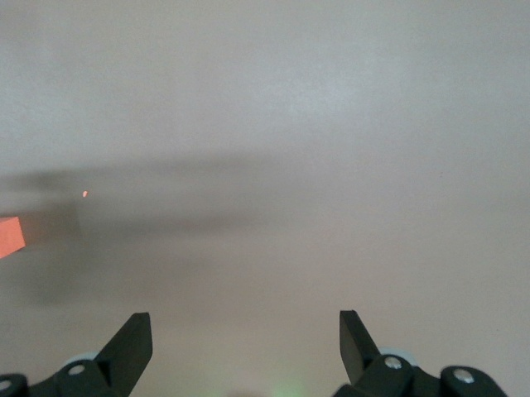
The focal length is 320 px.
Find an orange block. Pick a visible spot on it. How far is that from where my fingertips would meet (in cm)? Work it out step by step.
Where the fingertips would meet: pixel (245, 316), depth ≈ 16.4 cm
Orange block: pixel (12, 239), depth ≈ 58.0 cm
Forward = object depth − fingertip depth = 58.0 − 16.4 = 41.6 cm
Right of the fingertips ≈ -45.5 cm
Down from the fingertips ≈ 1.3 cm
Straight-line distance = √(forward² + right² + down²) = √(41.6² + (-45.5)² + 1.3²) = 61.7 cm
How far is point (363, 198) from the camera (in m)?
0.592
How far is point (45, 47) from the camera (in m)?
0.529
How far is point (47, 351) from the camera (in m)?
0.670
